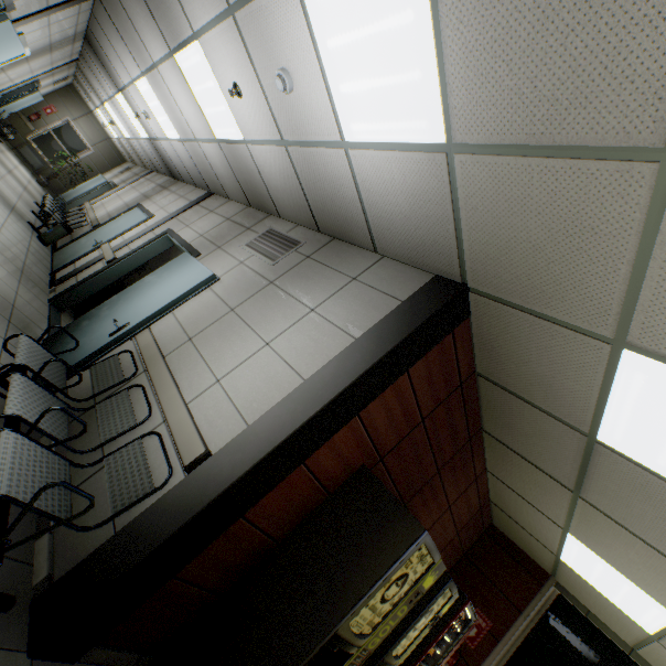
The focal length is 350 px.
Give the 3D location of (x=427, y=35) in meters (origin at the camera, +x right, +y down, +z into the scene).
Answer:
(0.45, -1.42, 1.70)

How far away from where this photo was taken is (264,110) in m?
3.36

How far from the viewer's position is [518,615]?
16.1 ft

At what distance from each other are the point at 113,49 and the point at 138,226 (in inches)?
116

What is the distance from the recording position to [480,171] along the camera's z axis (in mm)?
1922

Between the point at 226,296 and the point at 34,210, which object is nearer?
the point at 226,296

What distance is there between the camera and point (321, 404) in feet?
7.41

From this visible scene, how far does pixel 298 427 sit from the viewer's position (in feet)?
7.19

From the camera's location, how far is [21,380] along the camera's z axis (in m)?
2.44

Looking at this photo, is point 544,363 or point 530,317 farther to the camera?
point 544,363

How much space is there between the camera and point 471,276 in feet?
8.18

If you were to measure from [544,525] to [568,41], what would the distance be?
4716 millimetres

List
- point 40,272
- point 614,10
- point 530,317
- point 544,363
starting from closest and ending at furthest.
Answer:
point 614,10, point 530,317, point 544,363, point 40,272

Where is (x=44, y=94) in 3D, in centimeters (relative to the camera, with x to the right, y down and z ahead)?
(-1068, -883, 1315)

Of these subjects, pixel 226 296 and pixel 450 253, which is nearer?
pixel 450 253

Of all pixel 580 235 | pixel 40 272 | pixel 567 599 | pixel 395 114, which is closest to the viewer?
pixel 580 235

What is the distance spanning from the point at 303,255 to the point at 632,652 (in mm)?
6314

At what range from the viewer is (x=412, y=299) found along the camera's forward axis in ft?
8.80

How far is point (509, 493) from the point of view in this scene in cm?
440

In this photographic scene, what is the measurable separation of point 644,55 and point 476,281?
143cm

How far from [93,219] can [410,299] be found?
932 cm

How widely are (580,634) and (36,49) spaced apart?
1294 cm

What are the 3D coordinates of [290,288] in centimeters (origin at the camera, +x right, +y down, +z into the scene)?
(-42, -44, 345)
